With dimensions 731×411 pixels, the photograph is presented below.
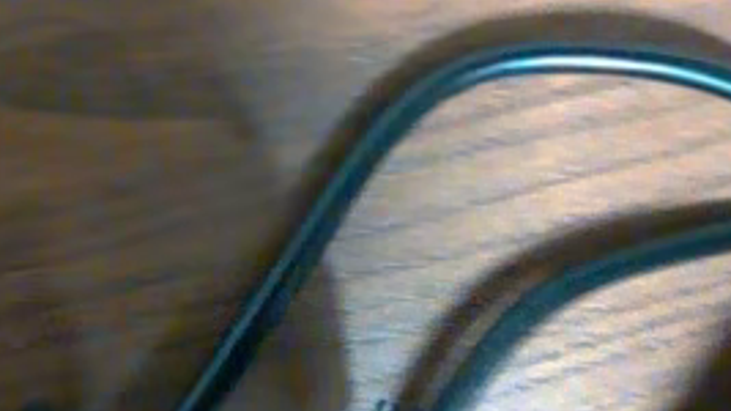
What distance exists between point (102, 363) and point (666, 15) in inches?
3.22

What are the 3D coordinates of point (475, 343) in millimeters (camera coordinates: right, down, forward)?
(13, 17, 113)

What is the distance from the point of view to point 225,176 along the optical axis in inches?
3.88

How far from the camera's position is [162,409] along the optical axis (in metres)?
0.099

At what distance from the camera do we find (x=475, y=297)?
11.3cm

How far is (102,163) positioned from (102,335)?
19 millimetres

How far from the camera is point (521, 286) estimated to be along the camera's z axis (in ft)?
0.377

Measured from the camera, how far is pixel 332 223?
4.06 inches

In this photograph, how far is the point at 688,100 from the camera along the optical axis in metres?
0.122

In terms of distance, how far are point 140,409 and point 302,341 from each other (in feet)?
0.065

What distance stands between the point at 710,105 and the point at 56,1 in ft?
0.276

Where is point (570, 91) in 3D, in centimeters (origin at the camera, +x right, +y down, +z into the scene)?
(2.5, -1.4, 11.5)

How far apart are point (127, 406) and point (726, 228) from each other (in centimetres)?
8.1

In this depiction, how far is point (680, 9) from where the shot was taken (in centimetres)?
11.9

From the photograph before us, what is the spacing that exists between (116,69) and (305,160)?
0.024 m

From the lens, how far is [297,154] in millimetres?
101

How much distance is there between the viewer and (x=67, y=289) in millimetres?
93

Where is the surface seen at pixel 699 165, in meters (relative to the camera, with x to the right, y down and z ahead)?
(0.042, -0.005, 0.123)
